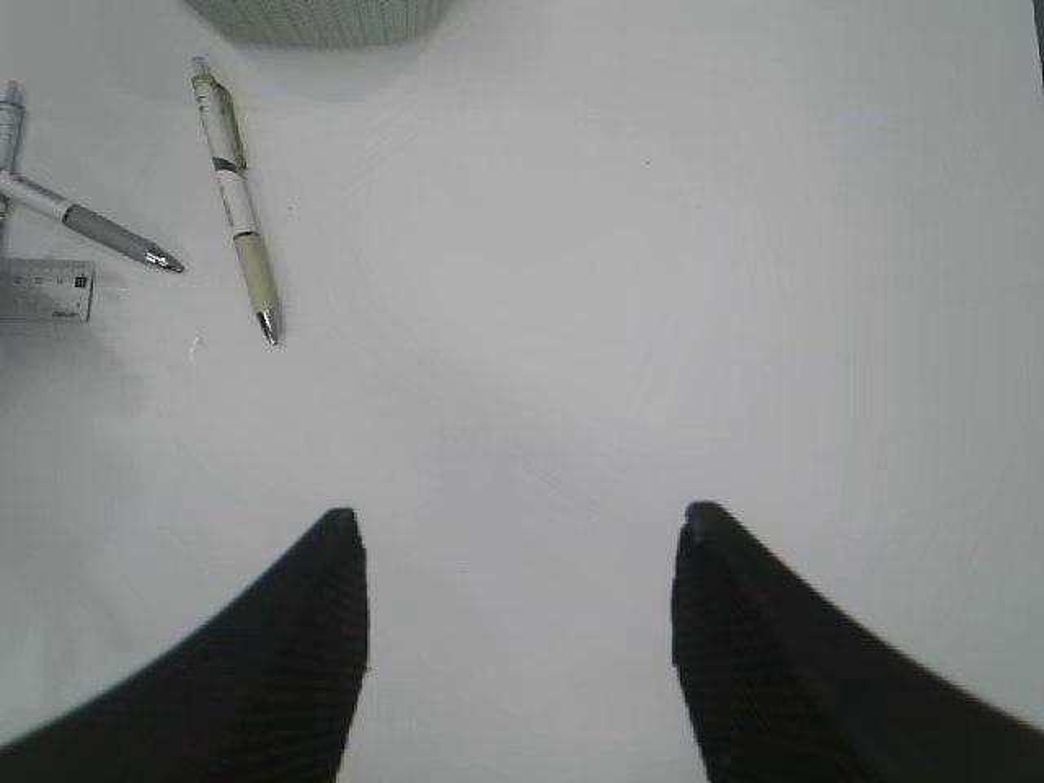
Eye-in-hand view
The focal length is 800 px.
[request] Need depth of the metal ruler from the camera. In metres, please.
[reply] 0.387 meters
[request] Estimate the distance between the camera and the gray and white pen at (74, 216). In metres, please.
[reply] 0.381 meters
